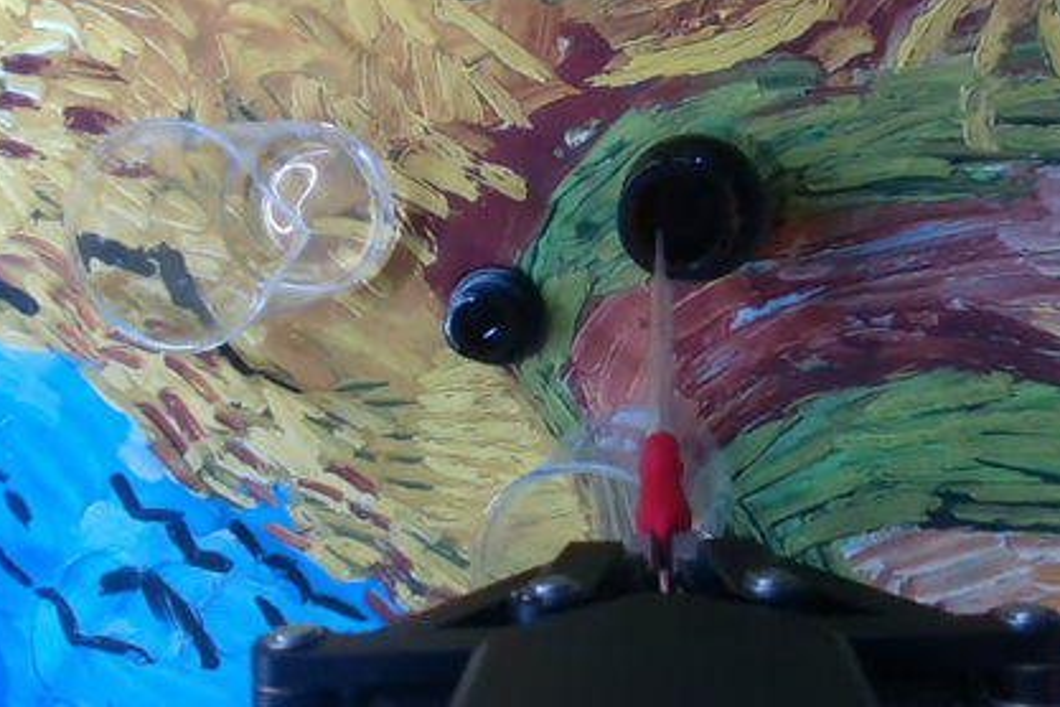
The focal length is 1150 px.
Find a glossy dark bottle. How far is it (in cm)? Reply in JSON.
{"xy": [692, 186], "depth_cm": 39.4}
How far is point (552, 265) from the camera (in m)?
0.506
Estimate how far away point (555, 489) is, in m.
0.518
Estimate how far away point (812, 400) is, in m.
0.494
